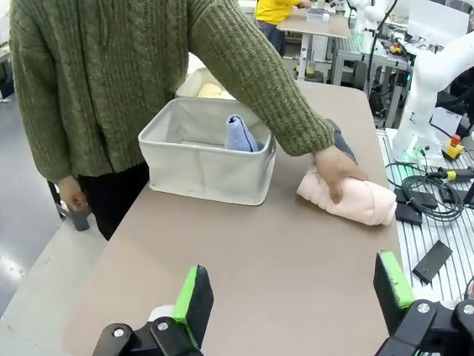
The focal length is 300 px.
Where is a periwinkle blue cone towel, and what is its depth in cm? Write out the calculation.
Location: (239, 138)
Endpoints: (241, 150), (243, 121)
Span in the image = sqrt((243 - 241)^2 + (150 - 121)^2) = 29 px
True span: about 5.8 cm
Distance from the camera = focal length * true span / span in the image = 300 * 5.8 / 29 = 60.0 cm
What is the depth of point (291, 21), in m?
2.451
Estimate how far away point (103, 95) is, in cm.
57.6
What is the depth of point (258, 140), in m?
0.800
